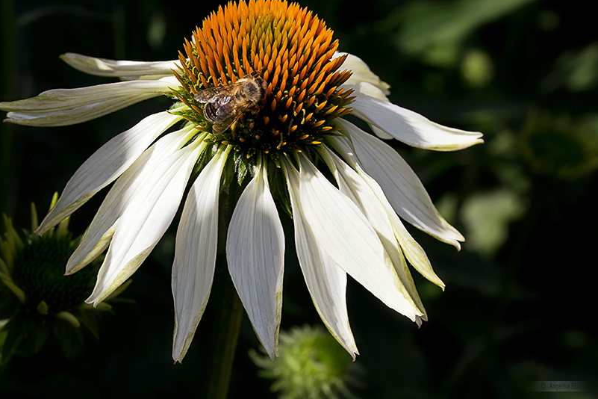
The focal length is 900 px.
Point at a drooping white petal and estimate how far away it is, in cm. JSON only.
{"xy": [196, 252], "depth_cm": 15.5}
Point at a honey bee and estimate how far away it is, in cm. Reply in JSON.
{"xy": [231, 101], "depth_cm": 16.3}
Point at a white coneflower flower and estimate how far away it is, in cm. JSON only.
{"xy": [260, 162], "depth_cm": 16.7}
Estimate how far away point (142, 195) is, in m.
0.161
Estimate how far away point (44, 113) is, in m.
0.168
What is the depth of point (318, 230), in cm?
16.0
